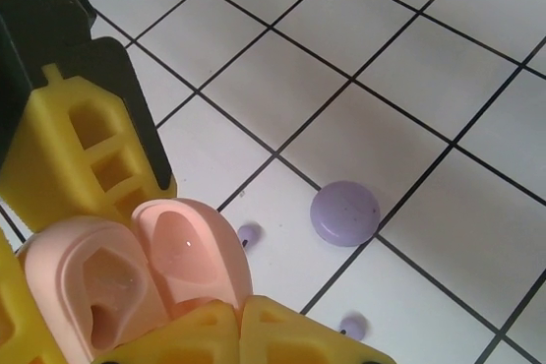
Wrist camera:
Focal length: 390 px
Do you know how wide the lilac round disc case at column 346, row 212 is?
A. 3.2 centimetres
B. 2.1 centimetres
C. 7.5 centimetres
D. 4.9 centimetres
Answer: D
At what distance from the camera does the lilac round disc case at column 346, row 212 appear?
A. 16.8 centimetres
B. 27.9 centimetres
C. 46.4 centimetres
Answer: B
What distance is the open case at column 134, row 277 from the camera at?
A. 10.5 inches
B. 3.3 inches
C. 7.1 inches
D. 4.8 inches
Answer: B
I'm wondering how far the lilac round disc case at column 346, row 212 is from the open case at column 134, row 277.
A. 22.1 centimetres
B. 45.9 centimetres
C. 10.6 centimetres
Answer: A
